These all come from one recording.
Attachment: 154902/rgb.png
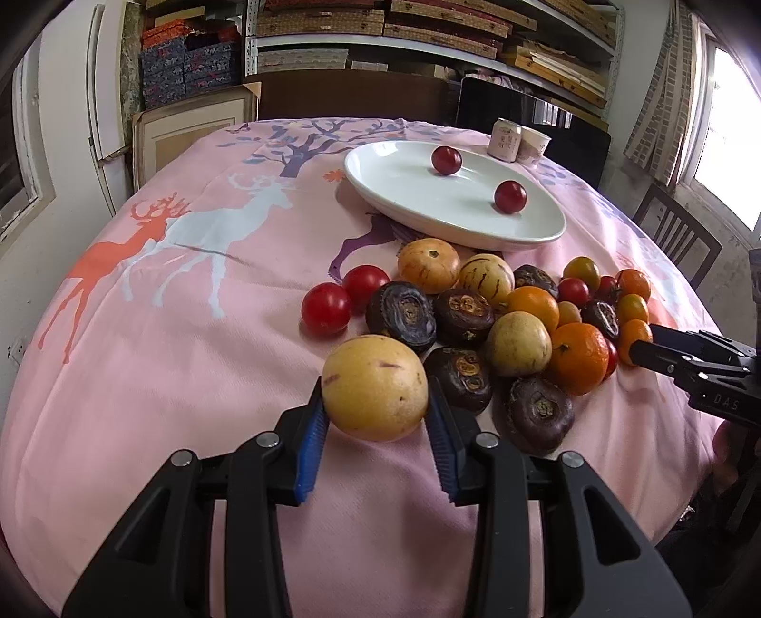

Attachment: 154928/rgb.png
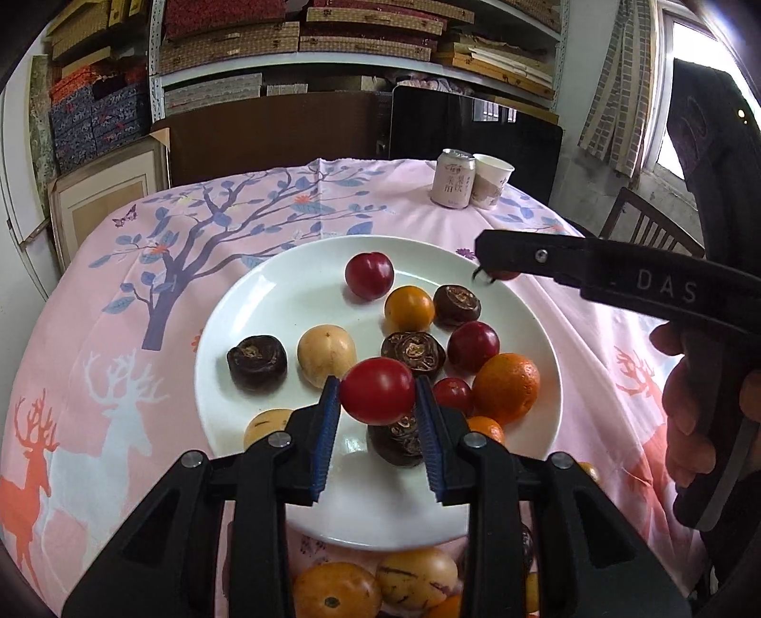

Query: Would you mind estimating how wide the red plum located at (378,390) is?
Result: About 2.9 cm, judging by the image.
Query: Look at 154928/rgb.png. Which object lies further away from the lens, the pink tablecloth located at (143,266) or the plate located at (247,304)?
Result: The pink tablecloth.
